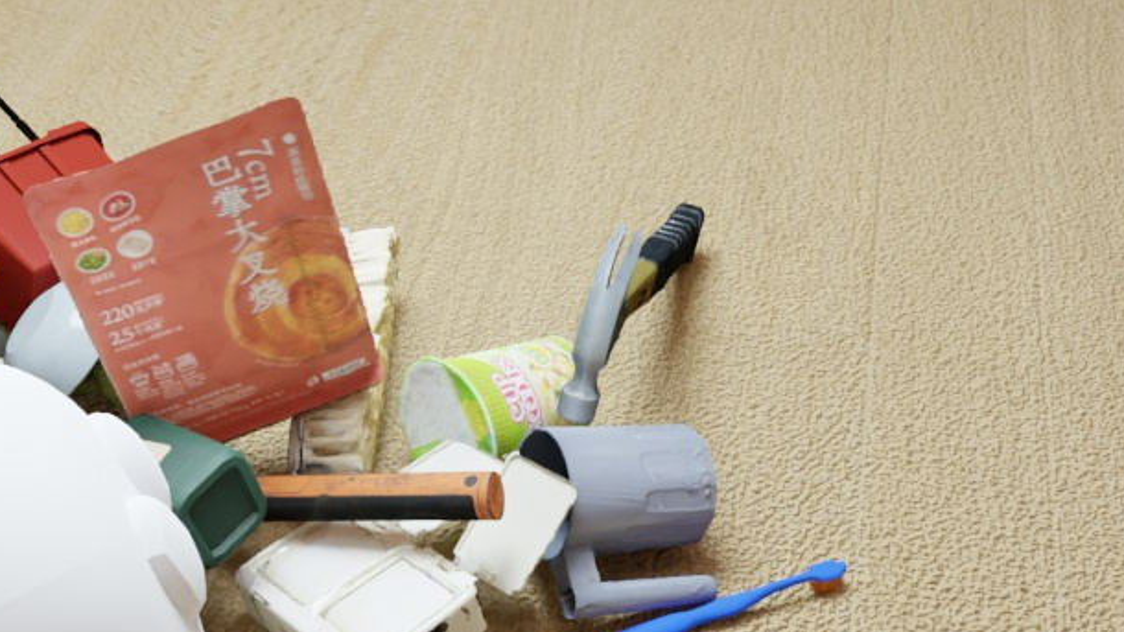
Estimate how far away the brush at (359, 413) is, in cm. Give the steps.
Edges: (371, 227), (331, 471)
Physical span parallel to the image plane ≈ 17.2 cm
Apparent span = √((371 − 331)² + (471 − 227)²) = 247 px
Focal length ≈ 1690 px
Distance = focal length × physical span / apparent span = 1690 × 17.2 / 247 = 117.7 cm
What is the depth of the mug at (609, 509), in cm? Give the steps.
Edges: (519, 453), (711, 454)
Physical span parallel to the image plane ≈ 12.0 cm
Apparent span = √((711 − 519)² + (454 − 453)²) = 192 px
Distance = focal length × physical span / apparent span = 1690 × 12.0 / 192 = 105.6 cm
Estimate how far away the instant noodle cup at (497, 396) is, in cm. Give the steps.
Edges: (400, 404), (573, 374)
Physical span parallel to the image plane ≈ 11.8 cm
Apparent span = √((573 − 400)² + (404 − 374)²) = 176 px
Distance = focal length × physical span / apparent span = 1690 × 11.8 / 176 = 113.3 cm
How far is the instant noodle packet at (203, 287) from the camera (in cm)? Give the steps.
Edges: (157, 145), (258, 430)
Physical span parallel to the image plane ≈ 17.9 cm
Apparent span = √((258 − 157)² + (430 − 145)²) = 302 px
Distance = focal length × physical span / apparent span = 1690 × 17.9 / 302 = 100.2 cm
